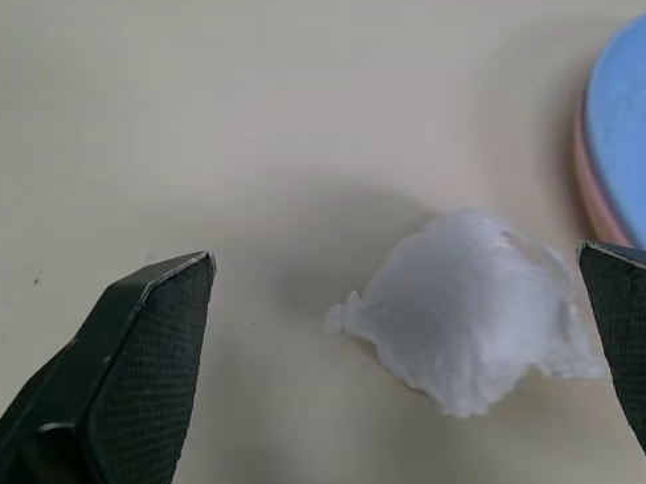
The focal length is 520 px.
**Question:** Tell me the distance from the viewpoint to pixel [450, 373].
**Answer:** 12.9 cm

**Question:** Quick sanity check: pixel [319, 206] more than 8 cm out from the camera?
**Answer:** yes

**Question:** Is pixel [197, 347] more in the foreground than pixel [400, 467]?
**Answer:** yes

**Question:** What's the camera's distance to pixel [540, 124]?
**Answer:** 21.4 cm

